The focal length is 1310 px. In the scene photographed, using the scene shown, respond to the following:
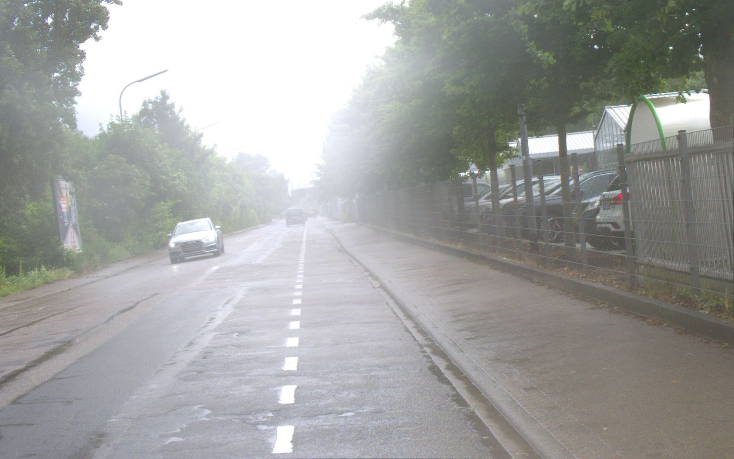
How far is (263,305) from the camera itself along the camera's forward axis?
20476mm

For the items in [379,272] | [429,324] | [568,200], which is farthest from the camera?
[379,272]

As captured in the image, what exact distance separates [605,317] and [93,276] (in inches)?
1387

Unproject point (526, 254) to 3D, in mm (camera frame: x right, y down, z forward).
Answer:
(2785, 507, 22578)

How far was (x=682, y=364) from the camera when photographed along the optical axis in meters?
10.2

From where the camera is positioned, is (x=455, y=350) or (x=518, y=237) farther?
(x=518, y=237)

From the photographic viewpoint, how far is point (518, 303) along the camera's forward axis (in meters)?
16.6

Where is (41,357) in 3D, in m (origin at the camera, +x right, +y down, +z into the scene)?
(-3.71, 1.51, 15.04)

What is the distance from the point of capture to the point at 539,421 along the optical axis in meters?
8.64

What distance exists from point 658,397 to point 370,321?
26.3 feet

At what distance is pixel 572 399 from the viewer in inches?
366

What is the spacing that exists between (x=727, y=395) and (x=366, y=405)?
267 cm

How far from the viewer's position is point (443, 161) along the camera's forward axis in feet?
121

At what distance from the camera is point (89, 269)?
45.9 metres

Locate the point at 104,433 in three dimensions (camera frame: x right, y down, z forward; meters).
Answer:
(-1.87, 1.49, 9.42)

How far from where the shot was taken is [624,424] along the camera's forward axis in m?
8.20

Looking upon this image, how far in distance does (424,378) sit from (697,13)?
419 cm

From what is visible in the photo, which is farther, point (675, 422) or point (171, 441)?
point (171, 441)

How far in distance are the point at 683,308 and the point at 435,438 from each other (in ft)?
16.4

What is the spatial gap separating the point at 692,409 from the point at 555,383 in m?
1.75

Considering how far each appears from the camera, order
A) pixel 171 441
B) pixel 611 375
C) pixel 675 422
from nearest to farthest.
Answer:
1. pixel 675 422
2. pixel 171 441
3. pixel 611 375

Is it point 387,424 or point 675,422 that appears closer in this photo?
point 675,422

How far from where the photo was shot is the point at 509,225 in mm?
24477
